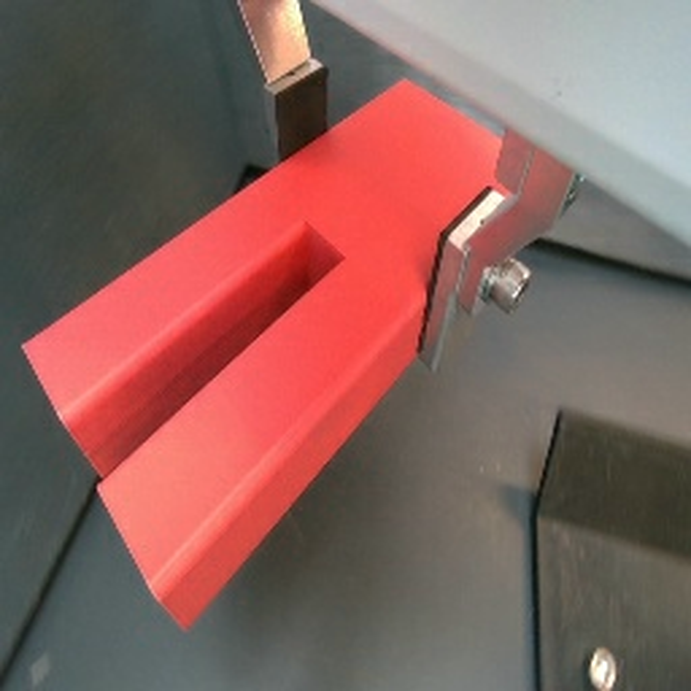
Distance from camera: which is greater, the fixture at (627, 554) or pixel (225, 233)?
The fixture at (627, 554) is the farther one.
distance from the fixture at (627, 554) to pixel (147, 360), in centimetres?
My estimate is 21.4 cm.
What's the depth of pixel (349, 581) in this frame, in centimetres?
Roughly 19.0 cm from the viewpoint.
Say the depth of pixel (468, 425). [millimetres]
It's 229 mm away.
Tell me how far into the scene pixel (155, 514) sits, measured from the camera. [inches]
Somewhere near 3.7 in.
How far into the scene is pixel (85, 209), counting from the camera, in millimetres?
Estimated at 211 mm.
